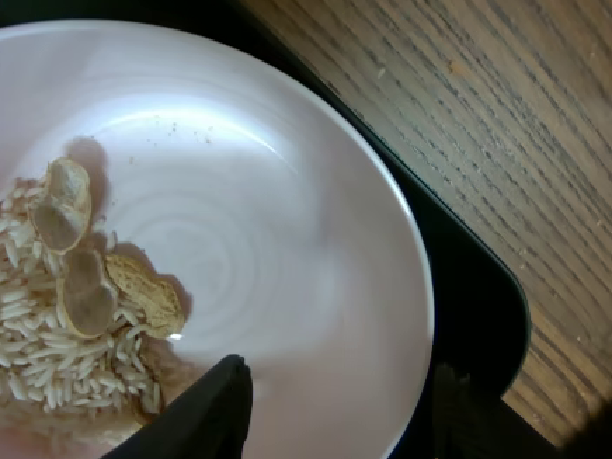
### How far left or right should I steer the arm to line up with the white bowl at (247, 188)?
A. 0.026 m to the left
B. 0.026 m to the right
A

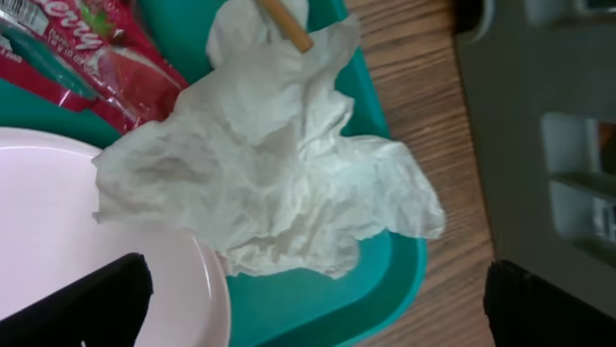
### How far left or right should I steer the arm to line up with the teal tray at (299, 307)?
0.011 m to the left

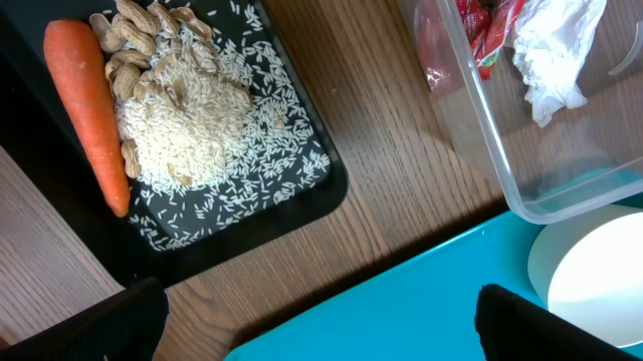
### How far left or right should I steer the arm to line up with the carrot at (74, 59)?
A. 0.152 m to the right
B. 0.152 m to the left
B

